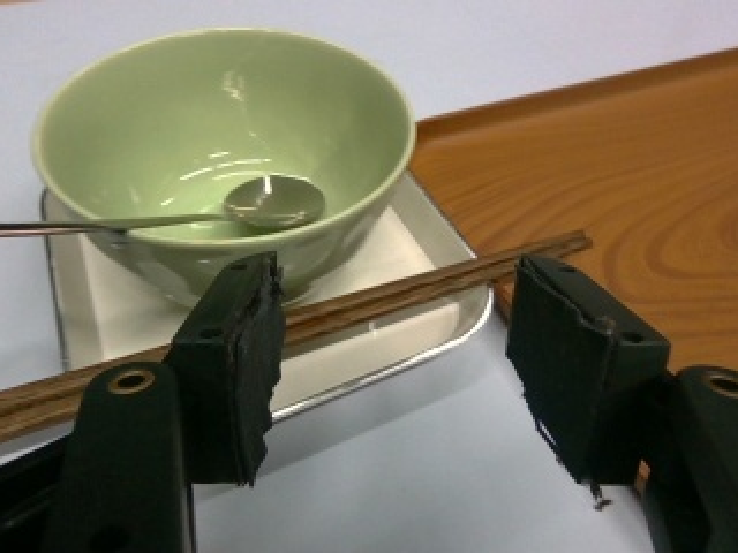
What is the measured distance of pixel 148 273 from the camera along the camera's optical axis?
147 millimetres

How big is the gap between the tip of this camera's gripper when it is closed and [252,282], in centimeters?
3.6

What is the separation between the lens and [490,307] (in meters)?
0.185

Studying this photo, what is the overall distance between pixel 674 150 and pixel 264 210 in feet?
0.755

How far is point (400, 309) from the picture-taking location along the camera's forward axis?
18.3cm

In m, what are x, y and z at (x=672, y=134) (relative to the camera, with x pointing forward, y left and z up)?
(0.291, -0.173, 0.081)

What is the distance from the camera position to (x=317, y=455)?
0.532 feet

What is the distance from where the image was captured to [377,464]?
16.2cm

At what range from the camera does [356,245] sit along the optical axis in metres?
0.168

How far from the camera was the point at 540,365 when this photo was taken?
0.302ft

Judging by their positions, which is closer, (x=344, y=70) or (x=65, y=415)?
(x=65, y=415)

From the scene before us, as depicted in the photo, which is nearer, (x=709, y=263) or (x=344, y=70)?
(x=344, y=70)

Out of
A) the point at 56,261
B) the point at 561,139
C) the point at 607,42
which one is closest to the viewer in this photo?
the point at 56,261

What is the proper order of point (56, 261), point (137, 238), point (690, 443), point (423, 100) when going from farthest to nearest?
point (423, 100) > point (56, 261) > point (137, 238) > point (690, 443)

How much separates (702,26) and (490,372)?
0.375 meters

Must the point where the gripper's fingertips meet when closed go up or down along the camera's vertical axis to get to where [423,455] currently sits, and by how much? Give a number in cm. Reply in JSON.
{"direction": "down", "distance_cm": 5.1}

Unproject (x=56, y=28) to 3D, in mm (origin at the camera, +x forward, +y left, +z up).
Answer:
(317, 204, 162)

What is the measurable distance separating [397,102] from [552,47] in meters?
0.233

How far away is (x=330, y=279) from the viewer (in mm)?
205

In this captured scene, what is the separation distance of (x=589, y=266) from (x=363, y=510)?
0.142m

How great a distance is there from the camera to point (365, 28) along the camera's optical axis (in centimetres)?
34.9

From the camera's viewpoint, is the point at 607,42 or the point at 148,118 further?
the point at 607,42

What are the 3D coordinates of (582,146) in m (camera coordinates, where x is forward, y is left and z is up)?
(0.277, -0.116, 0.071)

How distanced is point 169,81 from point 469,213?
141mm

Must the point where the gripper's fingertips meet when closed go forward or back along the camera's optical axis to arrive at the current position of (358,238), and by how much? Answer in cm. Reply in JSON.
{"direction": "forward", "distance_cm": 4.8}

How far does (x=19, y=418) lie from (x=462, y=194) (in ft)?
0.642

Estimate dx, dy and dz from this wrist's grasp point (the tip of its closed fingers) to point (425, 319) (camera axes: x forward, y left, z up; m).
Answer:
(0.084, -0.017, -0.009)
